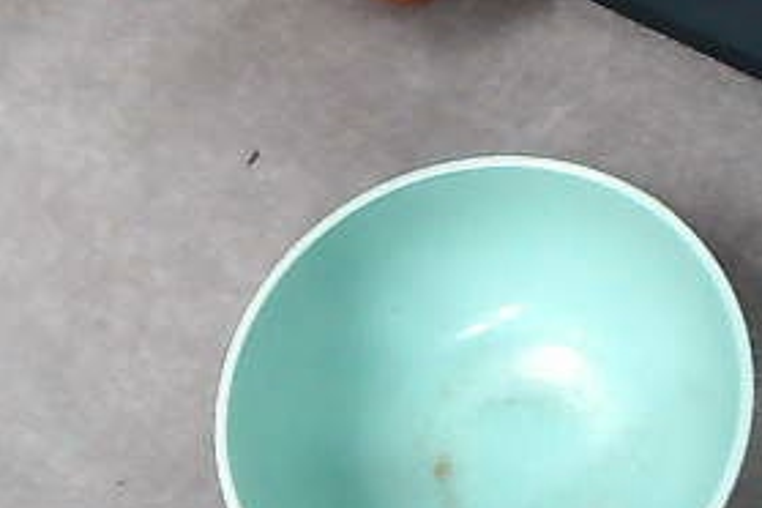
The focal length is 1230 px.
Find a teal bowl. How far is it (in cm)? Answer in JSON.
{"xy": [484, 408], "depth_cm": 32.8}
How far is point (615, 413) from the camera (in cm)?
31.1
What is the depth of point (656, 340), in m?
0.305
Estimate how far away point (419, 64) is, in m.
0.383
